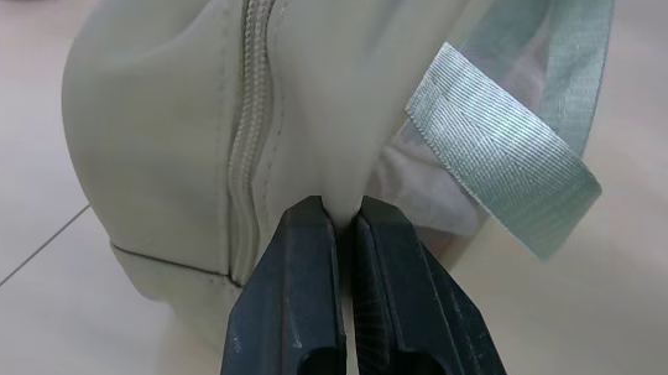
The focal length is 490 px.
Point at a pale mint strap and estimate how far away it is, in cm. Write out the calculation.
Position in the image: (512, 163)
Opposite edges: (464, 186), (531, 113)
Apparent size = sqrt((531 - 464)^2 + (186 - 113)^2) = 99 px
Real size ≈ 2.0 cm
Depth = focal length * real size / apparent size = 490 * 2.0 / 99 = 9.9 cm
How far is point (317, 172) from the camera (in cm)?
9.5
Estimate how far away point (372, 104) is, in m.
0.088
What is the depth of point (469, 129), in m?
0.101
